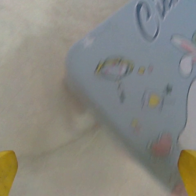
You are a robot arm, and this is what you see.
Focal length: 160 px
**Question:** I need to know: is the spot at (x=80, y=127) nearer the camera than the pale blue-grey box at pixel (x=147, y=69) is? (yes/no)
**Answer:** no

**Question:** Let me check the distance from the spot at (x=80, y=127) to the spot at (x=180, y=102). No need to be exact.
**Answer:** approximately 4 inches

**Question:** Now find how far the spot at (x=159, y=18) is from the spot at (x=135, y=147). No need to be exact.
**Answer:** approximately 3 inches

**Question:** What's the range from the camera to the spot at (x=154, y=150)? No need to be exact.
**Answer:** approximately 4 inches

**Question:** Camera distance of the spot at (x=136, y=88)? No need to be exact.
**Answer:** approximately 4 inches

